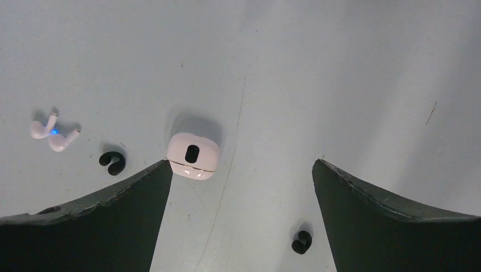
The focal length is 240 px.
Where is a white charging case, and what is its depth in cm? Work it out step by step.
Position in the image: (193, 155)
Opposite edges: (166, 149), (217, 163)
Span in pixels = √((217 − 166)² + (163 − 149)²) = 53 px
Physical span ≈ 5.5 cm
Depth = focal length × physical span ÷ span in pixels = 240 × 5.5 ÷ 53 = 24.9 cm
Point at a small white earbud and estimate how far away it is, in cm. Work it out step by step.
Position in the image: (39, 130)
Opposite edges: (30, 133), (55, 122)
Span in pixels = √((55 − 30)² + (133 − 122)²) = 27 px
Physical span ≈ 2.9 cm
Depth = focal length × physical span ÷ span in pixels = 240 × 2.9 ÷ 27 = 25.8 cm
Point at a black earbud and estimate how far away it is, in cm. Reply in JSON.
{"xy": [110, 156], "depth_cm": 26.1}
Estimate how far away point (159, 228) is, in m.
0.126
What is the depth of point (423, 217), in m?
0.064
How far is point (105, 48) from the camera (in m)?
0.242
